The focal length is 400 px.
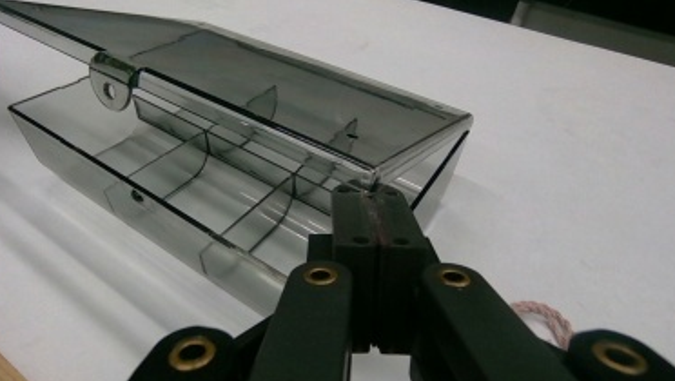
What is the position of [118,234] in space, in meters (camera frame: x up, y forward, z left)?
(-0.021, 0.183, 0.103)

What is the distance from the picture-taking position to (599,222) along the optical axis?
218mm

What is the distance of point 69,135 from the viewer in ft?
0.67

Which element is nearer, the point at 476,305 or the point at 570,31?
the point at 476,305

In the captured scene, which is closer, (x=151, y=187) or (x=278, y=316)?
(x=278, y=316)

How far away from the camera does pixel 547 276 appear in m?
0.19

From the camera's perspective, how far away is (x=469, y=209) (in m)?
0.22

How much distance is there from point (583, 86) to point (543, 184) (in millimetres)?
163

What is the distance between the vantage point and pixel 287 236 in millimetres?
191

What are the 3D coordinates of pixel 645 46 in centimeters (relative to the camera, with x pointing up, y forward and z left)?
(50.4, 139.7, -107.5)

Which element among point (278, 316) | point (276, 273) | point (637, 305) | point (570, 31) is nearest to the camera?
point (278, 316)

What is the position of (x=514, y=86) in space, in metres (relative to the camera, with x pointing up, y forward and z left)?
(0.087, 0.333, -0.148)

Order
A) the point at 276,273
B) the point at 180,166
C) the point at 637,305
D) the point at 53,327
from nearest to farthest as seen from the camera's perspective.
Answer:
1. the point at 276,273
2. the point at 53,327
3. the point at 637,305
4. the point at 180,166

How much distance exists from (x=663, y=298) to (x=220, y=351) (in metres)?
0.21

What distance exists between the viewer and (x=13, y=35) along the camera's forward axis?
0.33 metres

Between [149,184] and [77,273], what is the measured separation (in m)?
0.06

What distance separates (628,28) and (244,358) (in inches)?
70.50

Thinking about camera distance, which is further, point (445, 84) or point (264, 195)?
point (445, 84)

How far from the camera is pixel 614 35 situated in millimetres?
1434

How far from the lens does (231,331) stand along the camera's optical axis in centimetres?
15.3

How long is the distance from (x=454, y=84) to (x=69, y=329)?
0.30 meters

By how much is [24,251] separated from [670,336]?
284 mm

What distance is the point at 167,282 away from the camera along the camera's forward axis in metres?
0.17
